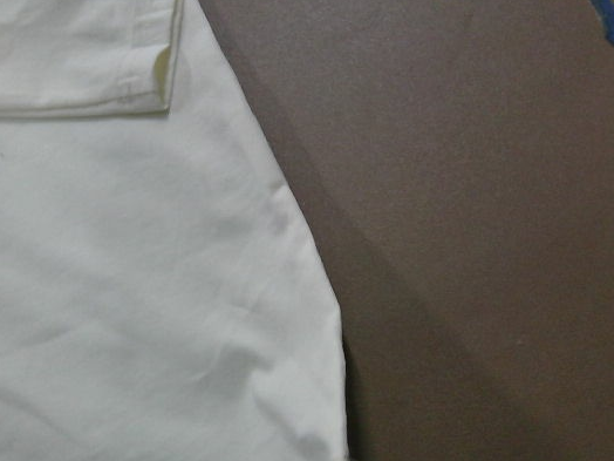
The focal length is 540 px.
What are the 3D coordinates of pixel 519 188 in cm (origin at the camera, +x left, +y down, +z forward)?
(-7.8, -1.6, 20.1)

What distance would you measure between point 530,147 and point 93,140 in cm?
17.9

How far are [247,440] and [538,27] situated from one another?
192mm

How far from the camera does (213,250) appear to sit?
21.4 cm

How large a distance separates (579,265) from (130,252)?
0.558ft

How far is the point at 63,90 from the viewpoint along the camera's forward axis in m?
0.240

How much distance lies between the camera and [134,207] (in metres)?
0.224

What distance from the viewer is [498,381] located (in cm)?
18.9

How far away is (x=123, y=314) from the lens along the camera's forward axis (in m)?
0.215

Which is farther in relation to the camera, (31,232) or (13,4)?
(13,4)

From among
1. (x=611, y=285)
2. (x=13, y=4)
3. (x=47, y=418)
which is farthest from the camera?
(x=13, y=4)

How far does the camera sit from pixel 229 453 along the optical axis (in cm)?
19.8

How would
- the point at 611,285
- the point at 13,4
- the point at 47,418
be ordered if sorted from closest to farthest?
the point at 611,285, the point at 47,418, the point at 13,4

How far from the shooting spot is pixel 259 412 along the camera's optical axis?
198 mm

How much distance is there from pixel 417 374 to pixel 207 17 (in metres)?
0.174

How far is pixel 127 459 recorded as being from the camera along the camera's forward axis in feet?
0.668

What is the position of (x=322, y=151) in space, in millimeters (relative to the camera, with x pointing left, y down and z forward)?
(-6, -31, 217)

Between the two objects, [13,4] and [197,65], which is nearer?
[197,65]

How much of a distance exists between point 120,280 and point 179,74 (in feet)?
0.299

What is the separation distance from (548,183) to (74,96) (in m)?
0.200

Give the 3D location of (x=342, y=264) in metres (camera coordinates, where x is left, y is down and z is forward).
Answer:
(-0.014, 0.013, 0.206)

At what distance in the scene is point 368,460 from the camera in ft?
0.624
